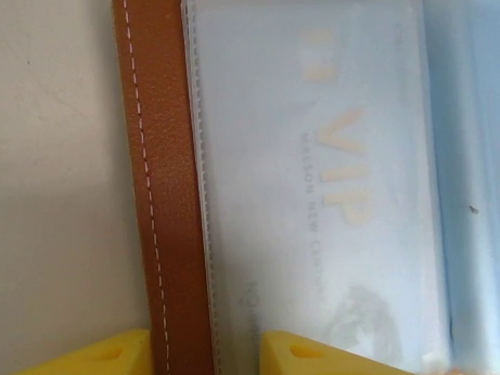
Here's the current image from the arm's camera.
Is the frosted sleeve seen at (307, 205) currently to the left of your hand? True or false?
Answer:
False
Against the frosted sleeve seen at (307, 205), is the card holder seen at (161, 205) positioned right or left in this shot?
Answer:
left
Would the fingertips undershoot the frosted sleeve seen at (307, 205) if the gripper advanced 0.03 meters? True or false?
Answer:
False
